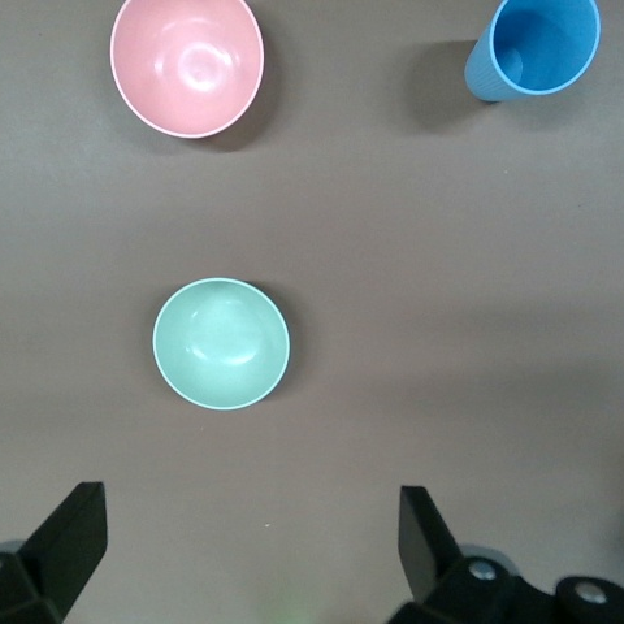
(1) Imagine wiping the image blank with a sideways stroke beginning at the right border. Does the round matte pink bowl located at 187,57 vanish ahead of the centre point?
Solution: No.
(2) If the camera had to dodge the round matte pink bowl located at 187,57, which way should it dodge, right or left?
Solution: Right.
